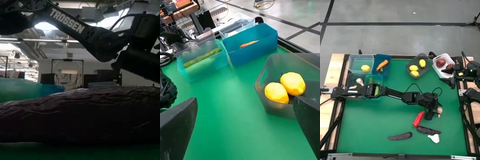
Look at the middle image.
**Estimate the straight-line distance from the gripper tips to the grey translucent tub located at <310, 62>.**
Roughly 0.320 meters.

